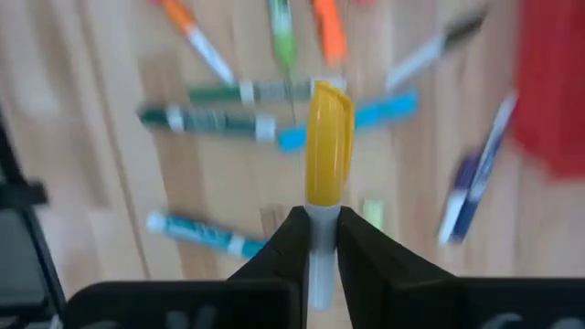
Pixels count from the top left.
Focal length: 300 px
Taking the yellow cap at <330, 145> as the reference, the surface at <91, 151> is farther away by 18.9 cm.
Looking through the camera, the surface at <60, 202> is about 29.2 cm away.
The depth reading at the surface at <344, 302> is 30.2 cm.
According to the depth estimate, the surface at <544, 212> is 27.2 cm from the camera.
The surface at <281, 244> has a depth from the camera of 7.5 cm.
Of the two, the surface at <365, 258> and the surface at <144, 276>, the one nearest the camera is the surface at <365, 258>.
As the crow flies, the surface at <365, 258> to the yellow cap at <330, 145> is 3.3 cm.
